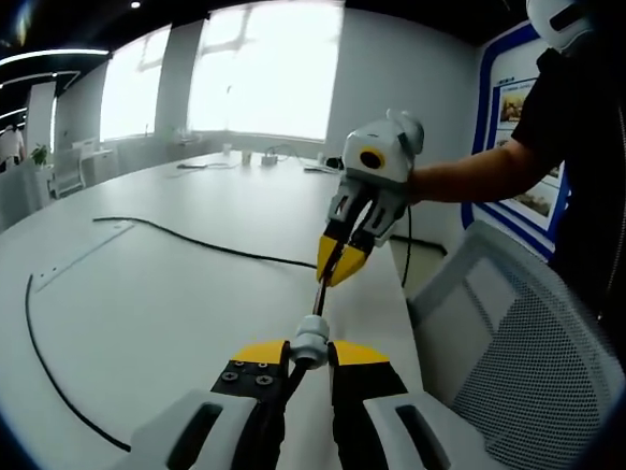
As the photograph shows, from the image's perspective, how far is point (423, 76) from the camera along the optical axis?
1.703 meters

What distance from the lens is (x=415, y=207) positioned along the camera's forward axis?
238.0cm

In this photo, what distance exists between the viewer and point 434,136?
194.1 cm

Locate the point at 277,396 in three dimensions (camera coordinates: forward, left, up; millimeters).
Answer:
(62, 12, -55)

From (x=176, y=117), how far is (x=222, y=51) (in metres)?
1.068

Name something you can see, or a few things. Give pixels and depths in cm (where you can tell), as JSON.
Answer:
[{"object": "gland", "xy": [309, 339], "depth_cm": 11.5}, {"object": "mesh chair", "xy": [519, 345]}]

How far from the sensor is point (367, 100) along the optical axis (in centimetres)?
194.8

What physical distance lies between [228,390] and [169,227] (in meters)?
0.467

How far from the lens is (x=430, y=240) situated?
2.492 meters

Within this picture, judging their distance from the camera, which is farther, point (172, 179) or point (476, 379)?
point (172, 179)

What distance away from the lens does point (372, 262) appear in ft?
1.376

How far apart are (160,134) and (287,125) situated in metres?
1.862

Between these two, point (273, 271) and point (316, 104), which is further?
point (316, 104)

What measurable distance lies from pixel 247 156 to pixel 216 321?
1.235m

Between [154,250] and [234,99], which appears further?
[234,99]

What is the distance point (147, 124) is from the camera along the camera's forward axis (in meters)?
2.417

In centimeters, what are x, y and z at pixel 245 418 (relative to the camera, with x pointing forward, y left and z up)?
(4.5, 1.8, -5.0)

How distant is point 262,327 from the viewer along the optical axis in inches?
9.68
